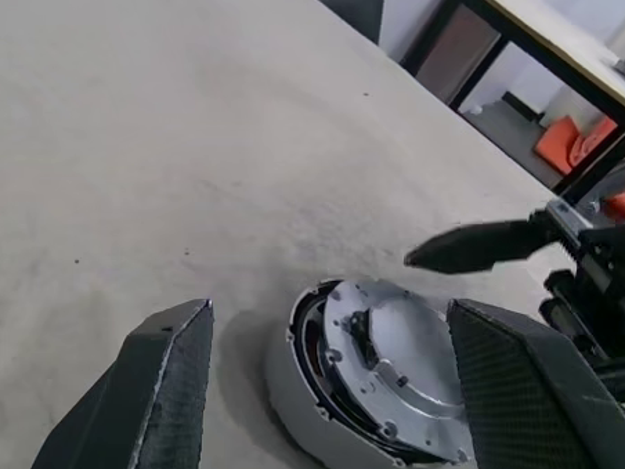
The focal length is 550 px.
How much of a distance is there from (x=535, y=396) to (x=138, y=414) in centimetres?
5.1

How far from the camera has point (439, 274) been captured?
0.28 meters

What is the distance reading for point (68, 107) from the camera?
0.23m

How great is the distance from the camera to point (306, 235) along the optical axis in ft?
0.82

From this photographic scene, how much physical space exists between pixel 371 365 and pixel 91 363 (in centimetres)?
8.4

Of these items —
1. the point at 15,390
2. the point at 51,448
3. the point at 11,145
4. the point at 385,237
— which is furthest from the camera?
the point at 385,237

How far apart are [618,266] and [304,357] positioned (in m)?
0.12

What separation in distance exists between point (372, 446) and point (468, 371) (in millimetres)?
60

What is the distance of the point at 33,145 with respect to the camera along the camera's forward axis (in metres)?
0.21

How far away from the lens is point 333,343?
16.9 centimetres

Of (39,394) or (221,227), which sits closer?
(39,394)

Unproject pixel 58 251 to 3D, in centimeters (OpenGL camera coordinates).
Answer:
(-8.4, -0.5, -17.4)

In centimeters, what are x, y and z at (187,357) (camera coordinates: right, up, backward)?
(-2.1, -2.0, -8.7)

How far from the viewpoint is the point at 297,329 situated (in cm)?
17.2

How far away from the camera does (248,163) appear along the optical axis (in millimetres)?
274

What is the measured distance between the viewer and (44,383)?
138 mm

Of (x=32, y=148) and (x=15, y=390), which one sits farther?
(x=32, y=148)

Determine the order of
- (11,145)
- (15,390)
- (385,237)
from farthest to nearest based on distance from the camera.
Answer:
(385,237) → (11,145) → (15,390)

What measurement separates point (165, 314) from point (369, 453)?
8.1cm

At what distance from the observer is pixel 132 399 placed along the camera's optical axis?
6.6 centimetres

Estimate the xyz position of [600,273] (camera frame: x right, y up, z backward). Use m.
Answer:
(0.109, -0.015, -0.210)

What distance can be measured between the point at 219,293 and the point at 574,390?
0.14 metres

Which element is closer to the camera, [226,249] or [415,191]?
[226,249]
